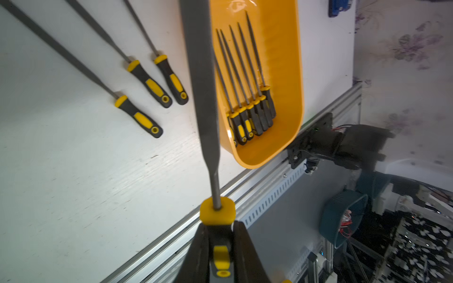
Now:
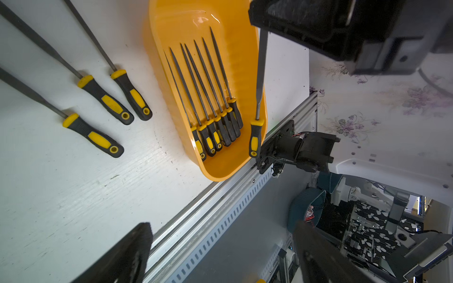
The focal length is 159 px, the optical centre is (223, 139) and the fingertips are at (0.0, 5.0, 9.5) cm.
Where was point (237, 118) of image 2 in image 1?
[270, 106]
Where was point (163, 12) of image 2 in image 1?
out of view
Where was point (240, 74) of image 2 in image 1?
[274, 61]
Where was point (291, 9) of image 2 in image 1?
out of view
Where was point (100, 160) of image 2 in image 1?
[143, 140]
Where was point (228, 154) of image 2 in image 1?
[260, 144]
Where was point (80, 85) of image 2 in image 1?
[129, 69]
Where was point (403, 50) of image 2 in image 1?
out of view
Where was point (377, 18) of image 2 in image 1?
out of view
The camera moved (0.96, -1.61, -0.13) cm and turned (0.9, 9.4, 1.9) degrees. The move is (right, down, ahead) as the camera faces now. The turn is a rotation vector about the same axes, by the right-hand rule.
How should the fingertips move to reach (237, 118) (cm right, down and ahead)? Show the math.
Same point in image 1: (270, 106)
Lens distortion: small
Corrected for the turn = (270, 106) rotated by (-0.9, -9.4, -1.9) degrees = (242, 109)
Parallax in y = 109 - 118 = -9 px, too small to triangulate
Depth: about 31.8 cm
Right of the camera: about 2.8 cm
Down from the camera: about -4.0 cm
Offset = (right, down, depth) - fingertips = (2.8, -4.0, 31.8) - (0.0, 5.0, 9.5) = (2.8, -9.0, 22.3) cm
Between the fingers? no
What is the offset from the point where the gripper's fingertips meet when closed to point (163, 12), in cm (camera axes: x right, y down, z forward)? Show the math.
Same point in image 1: out of view, so can't triangulate
Depth: about 20.9 cm
Right of the camera: about -8.0 cm
Down from the camera: about -15.7 cm
Offset = (right, down, depth) - fingertips = (-8.0, -15.7, 20.9) - (0.0, 5.0, 9.5) = (-8.0, -20.7, 11.4) cm
Between the fingers? no
